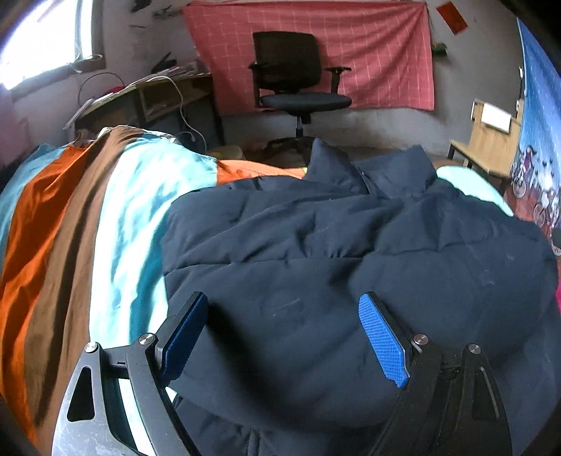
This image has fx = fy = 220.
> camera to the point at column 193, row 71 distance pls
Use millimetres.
1084 millimetres
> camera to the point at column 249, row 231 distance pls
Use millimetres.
174 millimetres
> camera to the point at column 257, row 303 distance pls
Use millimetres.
135 millimetres
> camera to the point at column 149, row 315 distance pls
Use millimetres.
183 millimetres
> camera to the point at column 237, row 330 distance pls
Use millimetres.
123 millimetres
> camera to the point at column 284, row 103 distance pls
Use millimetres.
969 millimetres
